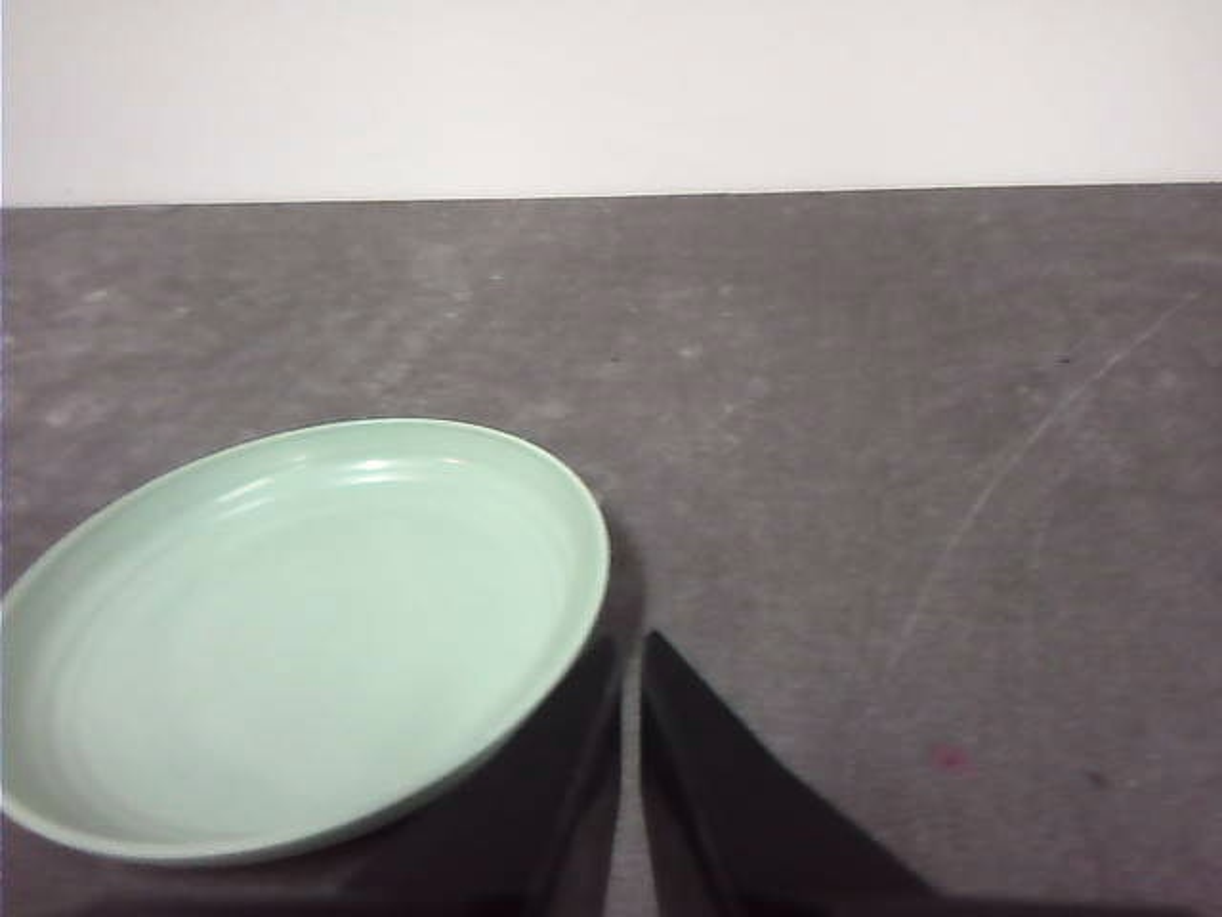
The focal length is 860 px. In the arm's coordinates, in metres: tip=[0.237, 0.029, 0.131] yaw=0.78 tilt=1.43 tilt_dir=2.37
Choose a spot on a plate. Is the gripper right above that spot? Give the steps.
Plate: at (302, 633)
Spot straight below the gripper: below the image
Offset right in the image ~ -0.124 m
Offset up in the image ~ 0.134 m
Image right, in the arm's axes = (cos(yaw), sin(yaw)) = (cos(0.78), sin(0.78)) = (0.711, 0.703)
Image up, in the arm's axes = (-sin(yaw), cos(yaw)) = (-0.703, 0.711)
Move = offset right * image right + offset up * image up = -0.124 * (0.711, 0.703) + 0.134 * (-0.703, 0.711) = (-0.182, 0.008) m
Goal = tip + move = (0.237, 0.029) + (-0.182, 0.008) = (0.055, 0.037) m
Length of the move = sqrt((-0.182)**2 + 0.008**2) = 0.182 m
Lined up (within 0.02 m)? 0.182 >= 0.02, so no
